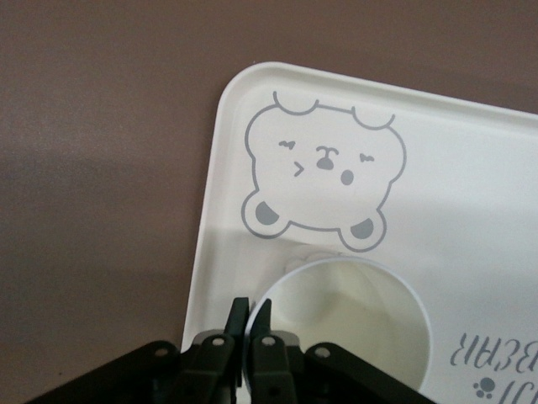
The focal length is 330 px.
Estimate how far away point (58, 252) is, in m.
0.199
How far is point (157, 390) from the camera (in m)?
0.108
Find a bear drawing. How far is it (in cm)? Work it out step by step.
Location: (324, 177)
Edge pixels: (250, 161), (391, 187)
Apparent size = sqrt((391 - 250)^2 + (187 - 161)^2) = 143 px
True size: about 9.1 cm
Depth = focal length * true size / apparent size = 330 * 9.1 / 143 = 21.0 cm
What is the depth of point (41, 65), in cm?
19.2
